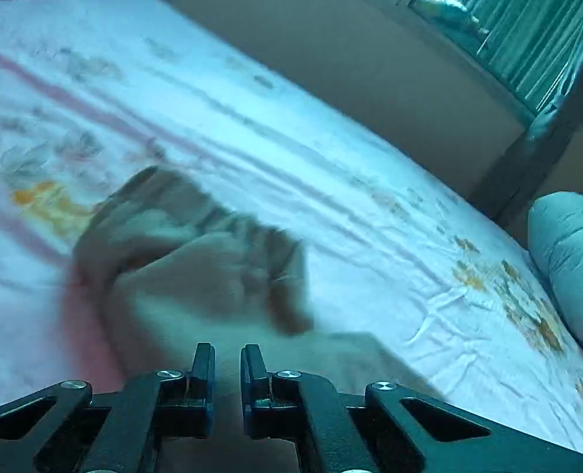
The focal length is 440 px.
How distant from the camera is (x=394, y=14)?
5.038ft

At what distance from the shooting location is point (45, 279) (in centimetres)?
23.9

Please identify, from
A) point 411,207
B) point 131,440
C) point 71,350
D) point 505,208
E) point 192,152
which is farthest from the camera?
point 505,208

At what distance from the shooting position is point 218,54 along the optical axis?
39.33 inches

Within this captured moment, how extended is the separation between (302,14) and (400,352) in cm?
146.9

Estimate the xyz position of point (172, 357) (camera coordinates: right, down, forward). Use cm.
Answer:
(-5.4, 5.5, 18.9)

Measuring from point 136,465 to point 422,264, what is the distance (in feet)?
1.949

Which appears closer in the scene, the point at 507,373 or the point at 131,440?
the point at 131,440

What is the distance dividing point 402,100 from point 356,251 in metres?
1.342

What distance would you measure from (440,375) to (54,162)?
1.379ft

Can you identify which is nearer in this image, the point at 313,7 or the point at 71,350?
the point at 71,350

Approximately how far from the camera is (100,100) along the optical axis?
454mm

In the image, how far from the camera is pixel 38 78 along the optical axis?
1.339ft

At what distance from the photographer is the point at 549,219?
1235mm

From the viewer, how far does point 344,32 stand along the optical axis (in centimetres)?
155.5

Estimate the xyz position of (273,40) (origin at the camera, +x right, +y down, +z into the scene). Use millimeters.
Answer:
(-51, -749, 1558)

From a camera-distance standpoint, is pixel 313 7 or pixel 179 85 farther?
pixel 313 7

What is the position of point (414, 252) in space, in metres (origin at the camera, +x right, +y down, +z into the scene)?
(0.184, 0.023, 0.635)

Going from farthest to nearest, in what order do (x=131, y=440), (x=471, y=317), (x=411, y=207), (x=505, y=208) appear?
(x=505, y=208), (x=411, y=207), (x=471, y=317), (x=131, y=440)

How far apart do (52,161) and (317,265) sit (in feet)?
0.888

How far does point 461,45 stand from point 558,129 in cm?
55.3

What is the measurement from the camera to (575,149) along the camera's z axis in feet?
5.445

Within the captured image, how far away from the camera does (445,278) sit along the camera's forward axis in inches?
25.16
